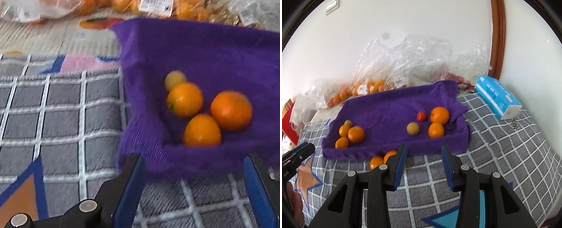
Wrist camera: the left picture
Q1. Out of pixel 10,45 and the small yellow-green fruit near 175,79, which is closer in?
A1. The small yellow-green fruit near 175,79.

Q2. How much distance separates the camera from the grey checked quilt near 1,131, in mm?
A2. 209 mm.

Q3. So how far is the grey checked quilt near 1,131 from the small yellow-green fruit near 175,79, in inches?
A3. 7.2 in.

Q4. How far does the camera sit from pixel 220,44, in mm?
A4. 321 mm.

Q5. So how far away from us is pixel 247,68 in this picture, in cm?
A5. 30.0 cm.

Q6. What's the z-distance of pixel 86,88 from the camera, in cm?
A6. 25.3 cm.

